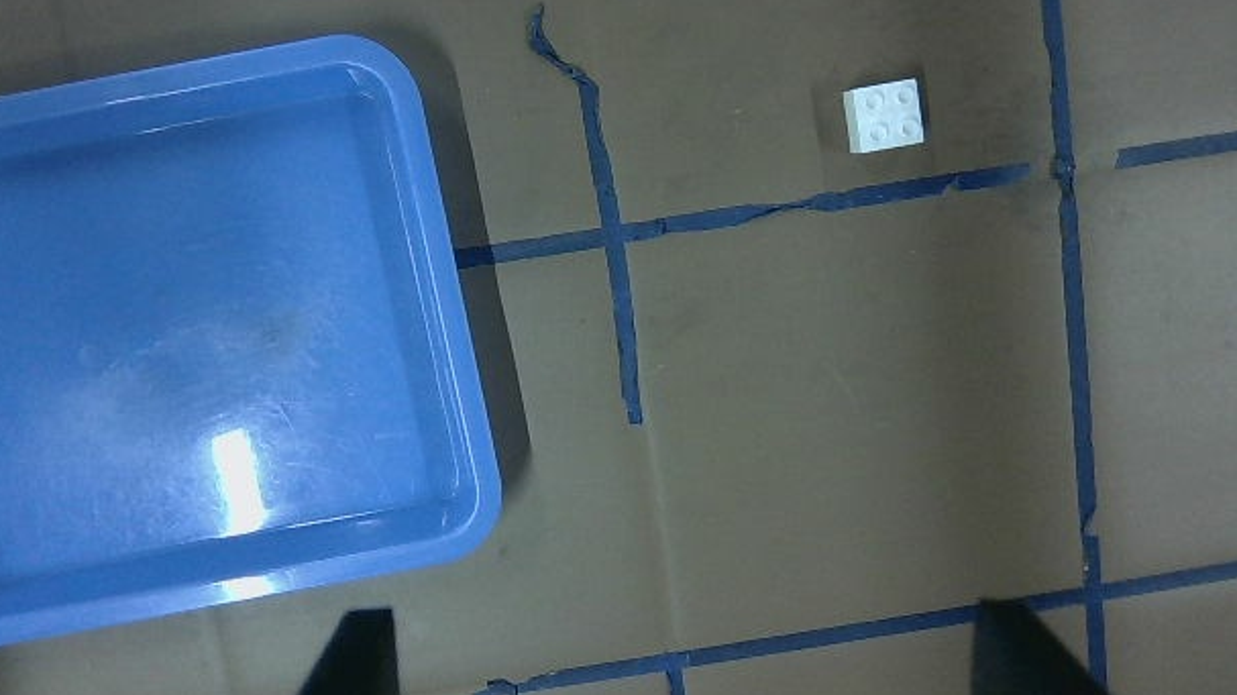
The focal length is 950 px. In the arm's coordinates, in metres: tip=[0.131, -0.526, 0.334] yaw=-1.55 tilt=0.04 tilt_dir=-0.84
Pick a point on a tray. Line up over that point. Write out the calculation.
Tray: pixel (479, 469)
Going straight down, the gripper lands at: (613, 341)
Gap right in the image: about -0.069 m
Gap up in the image: about -0.059 m
Image right, in the arm's axes = (cos(yaw), sin(yaw)) = (cos(-1.55), sin(-1.55)) = (0.021, -1.000)
Image up, in the arm's axes = (-sin(yaw), cos(yaw)) = (1.000, 0.021)
Move = gap right * image right + gap up * image up = -0.069 * (0.021, -1.000) + (-0.059) * (1.000, 0.021) = (-0.060, 0.068) m
Goal = tip + move = (0.131, -0.526) + (-0.060, 0.068) = (0.071, -0.458) m
Length of the move = sqrt((-0.060)^2 + 0.068^2) = 0.091 m
Lined up already (within 0.02 m)? 0.091 >= 0.02, so no
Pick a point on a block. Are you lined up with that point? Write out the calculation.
Block: pixel (885, 113)
Going straight down, the gripper lands at: (613, 341)
Gap right in the image: about 0.135 m
Gap up in the image: about 0.112 m
Image right, in the arm's axes = (cos(yaw), sin(yaw)) = (cos(-1.55), sin(-1.55)) = (0.021, -1.000)
Image up, in the arm's axes = (-sin(yaw), cos(yaw)) = (1.000, 0.021)
Move = gap right * image right + gap up * image up = 0.135 * (0.021, -1.000) + 0.112 * (1.000, 0.021) = (0.115, -0.133) m
Goal = tip + move = (0.131, -0.526) + (0.115, -0.133) = (0.246, -0.659) m
Length of the move = sqrt(0.115^2 + (-0.133)^2) = 0.176 m
Lined up (within 0.02 m)? 0.176 >= 0.02, so no
